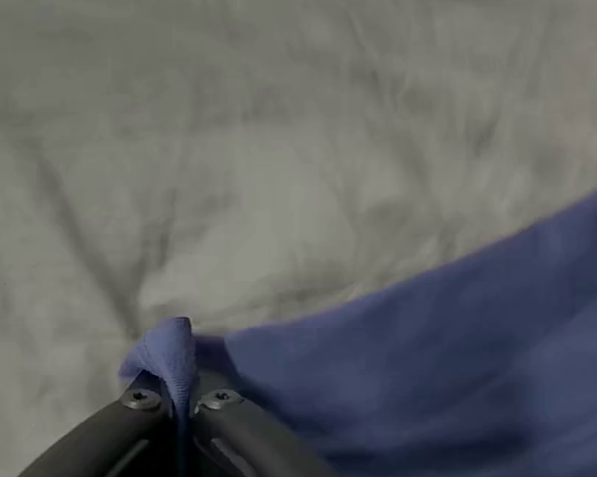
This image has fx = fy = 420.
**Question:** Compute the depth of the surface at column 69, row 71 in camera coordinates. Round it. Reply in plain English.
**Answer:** From the viewpoint of this photo, the surface at column 69, row 71 is 13 cm away.

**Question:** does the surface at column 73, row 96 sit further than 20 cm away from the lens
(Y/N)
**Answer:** N

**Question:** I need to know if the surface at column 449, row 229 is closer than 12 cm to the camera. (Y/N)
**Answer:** N

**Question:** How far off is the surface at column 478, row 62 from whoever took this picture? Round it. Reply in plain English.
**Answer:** Along the camera's viewing axis, the surface at column 478, row 62 is 17 cm out.

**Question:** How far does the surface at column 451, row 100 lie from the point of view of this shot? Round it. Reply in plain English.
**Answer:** In camera coordinates, the surface at column 451, row 100 has a depth of 16 cm.

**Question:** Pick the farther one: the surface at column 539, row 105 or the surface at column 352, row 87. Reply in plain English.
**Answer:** Of the surface at column 539, row 105 and the surface at column 352, row 87, the one farther from the camera is the surface at column 539, row 105.

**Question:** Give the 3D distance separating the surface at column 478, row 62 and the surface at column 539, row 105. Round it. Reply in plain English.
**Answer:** The 3D distance between the surface at column 478, row 62 and the surface at column 539, row 105 comes to 4 cm.

